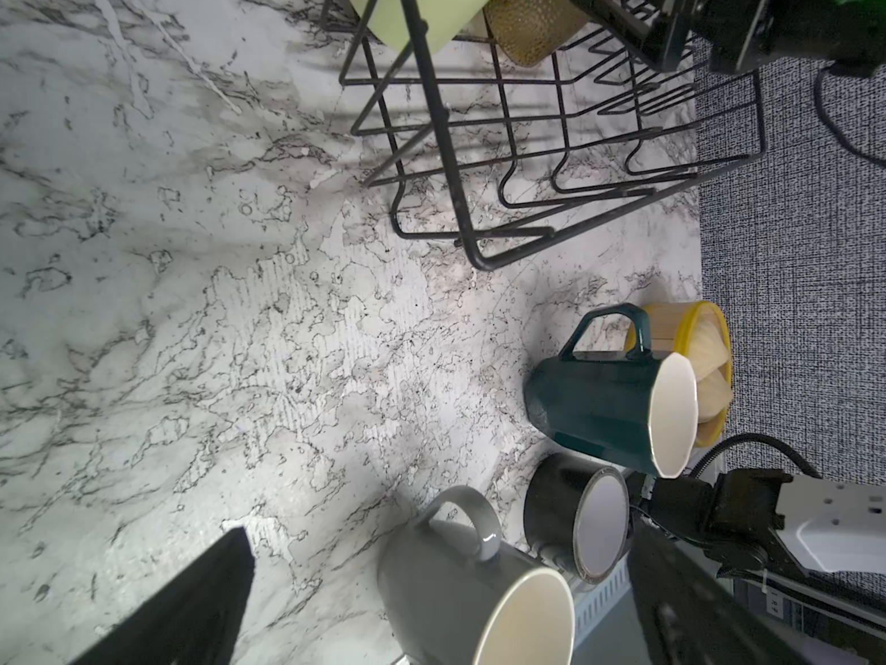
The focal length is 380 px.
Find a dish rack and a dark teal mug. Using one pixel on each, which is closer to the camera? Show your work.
Dish rack: at (537, 132), depth ~ 34.6 cm
Dark teal mug: at (612, 405), depth ~ 26.5 cm
Comparison: 26.5 < 34.6
Closer to the camera: dark teal mug
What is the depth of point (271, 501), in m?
0.21
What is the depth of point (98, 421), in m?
0.16
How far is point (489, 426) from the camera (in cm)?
31.3
